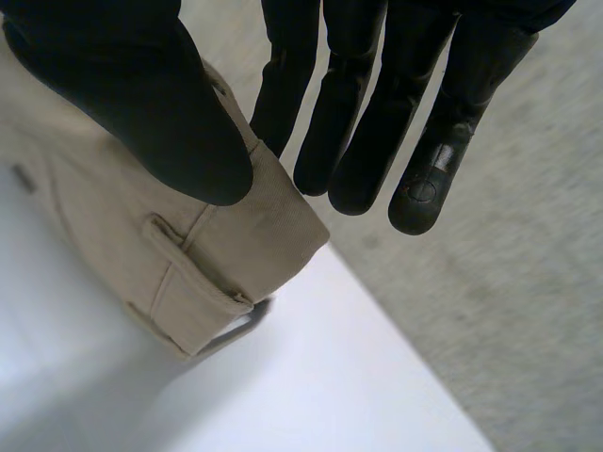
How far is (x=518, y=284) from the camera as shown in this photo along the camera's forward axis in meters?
0.600

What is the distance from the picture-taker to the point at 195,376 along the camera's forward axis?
379 mm

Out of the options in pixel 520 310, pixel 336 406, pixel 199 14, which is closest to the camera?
pixel 336 406

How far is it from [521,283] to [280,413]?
443mm

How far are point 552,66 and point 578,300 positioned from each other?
0.359 m

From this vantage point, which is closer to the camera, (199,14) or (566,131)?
(566,131)

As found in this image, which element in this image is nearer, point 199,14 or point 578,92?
point 578,92

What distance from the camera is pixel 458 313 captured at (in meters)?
0.645

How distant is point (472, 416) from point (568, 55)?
607 millimetres

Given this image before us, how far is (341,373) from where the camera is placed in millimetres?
506

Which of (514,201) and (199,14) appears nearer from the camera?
(514,201)

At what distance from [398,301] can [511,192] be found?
0.879 ft

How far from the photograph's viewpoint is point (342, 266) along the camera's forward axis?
0.698 meters

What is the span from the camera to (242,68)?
0.775m

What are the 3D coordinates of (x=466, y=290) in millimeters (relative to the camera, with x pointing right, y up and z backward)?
(290, -116, -635)

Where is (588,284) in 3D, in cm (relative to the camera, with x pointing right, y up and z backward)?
(44.2, -9.4, -56.0)

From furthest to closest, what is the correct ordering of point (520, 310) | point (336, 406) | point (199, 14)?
1. point (199, 14)
2. point (520, 310)
3. point (336, 406)

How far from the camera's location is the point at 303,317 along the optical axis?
1.766 ft

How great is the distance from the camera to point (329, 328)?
22.02 inches

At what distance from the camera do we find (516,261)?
59.8cm

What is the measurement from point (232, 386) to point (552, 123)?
583mm

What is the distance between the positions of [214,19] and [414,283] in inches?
26.91

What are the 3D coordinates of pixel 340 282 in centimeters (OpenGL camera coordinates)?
(7.6, -10.5, -66.4)
